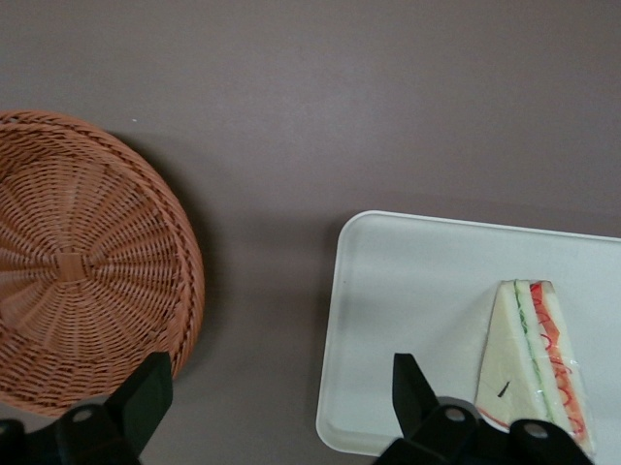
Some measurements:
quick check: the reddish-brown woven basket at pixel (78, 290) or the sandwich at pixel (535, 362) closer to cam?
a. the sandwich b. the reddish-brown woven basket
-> a
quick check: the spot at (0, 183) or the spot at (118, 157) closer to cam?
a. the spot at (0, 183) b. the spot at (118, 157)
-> b
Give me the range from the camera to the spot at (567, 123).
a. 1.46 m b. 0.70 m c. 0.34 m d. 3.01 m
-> c
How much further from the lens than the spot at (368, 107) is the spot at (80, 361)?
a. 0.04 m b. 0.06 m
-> b
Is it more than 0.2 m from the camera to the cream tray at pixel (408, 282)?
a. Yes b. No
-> a
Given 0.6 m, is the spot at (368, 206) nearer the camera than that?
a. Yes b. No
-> a
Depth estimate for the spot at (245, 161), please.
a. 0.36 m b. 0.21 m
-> a
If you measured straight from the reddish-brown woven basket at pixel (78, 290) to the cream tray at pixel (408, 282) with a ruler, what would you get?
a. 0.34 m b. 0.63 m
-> a
